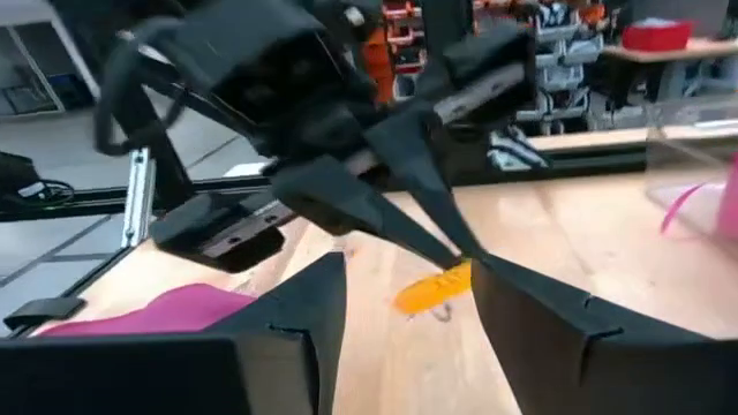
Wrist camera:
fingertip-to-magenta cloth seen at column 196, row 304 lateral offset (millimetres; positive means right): -143
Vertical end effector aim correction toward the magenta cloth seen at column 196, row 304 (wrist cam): down
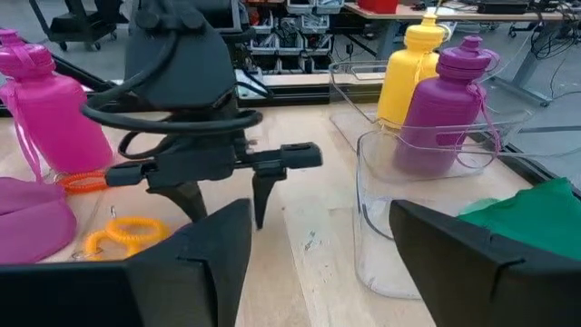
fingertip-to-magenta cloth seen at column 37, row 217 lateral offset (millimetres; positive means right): -268
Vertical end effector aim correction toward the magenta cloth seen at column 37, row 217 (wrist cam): down
